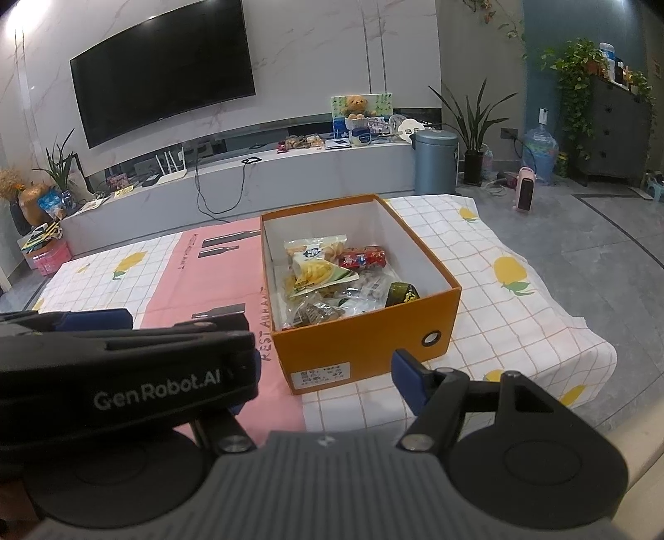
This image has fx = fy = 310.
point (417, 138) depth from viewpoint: 147 cm
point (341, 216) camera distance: 54 cm
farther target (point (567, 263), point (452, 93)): point (452, 93)
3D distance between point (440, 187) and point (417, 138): 29 cm
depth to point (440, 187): 155 cm
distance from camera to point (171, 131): 159 cm
